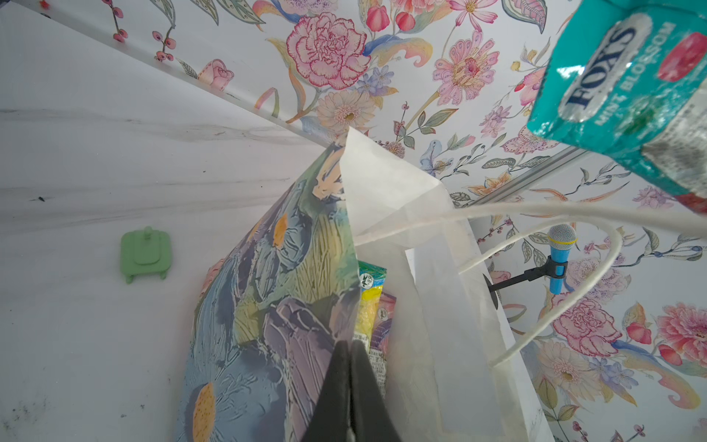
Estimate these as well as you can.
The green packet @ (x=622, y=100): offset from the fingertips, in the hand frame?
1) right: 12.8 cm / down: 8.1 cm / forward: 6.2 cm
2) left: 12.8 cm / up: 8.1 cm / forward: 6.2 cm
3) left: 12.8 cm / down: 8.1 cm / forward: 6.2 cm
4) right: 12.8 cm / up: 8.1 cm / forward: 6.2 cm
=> 4
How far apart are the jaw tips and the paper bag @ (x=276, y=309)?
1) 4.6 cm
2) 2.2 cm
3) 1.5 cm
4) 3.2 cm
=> 1
